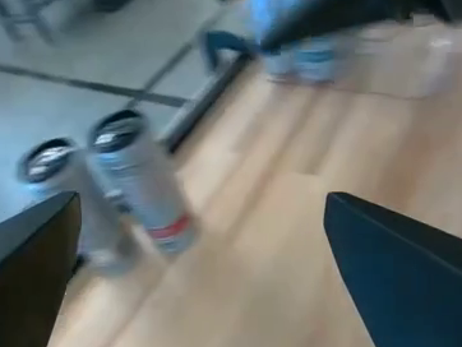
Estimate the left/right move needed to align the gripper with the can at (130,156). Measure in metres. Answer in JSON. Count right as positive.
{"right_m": -0.045}
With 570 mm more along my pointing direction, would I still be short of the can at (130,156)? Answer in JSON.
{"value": false}
